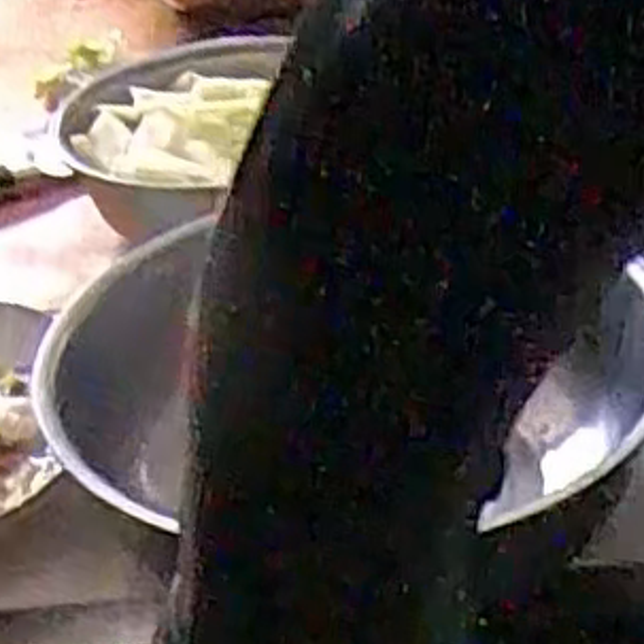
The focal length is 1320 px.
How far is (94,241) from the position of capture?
72.8cm

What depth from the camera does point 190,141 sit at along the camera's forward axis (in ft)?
2.214

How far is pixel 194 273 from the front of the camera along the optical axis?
23.21 inches

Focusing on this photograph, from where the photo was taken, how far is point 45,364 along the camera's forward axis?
0.540 meters

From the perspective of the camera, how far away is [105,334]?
0.617 metres

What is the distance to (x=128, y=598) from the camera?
0.520 metres

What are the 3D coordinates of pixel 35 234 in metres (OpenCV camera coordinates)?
(-0.162, -0.049, 0.740)

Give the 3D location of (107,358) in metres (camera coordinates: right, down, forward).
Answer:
(-0.100, 0.017, 0.613)

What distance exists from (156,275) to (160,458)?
0.083 metres

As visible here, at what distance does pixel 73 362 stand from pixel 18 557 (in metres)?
0.121

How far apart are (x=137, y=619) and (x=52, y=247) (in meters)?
0.284

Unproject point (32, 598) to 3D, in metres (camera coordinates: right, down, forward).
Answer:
(-0.117, 0.112, 0.527)

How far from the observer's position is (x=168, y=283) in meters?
0.596

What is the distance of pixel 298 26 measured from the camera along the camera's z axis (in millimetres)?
559

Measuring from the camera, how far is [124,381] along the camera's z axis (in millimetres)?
597

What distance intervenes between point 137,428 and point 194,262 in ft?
0.262
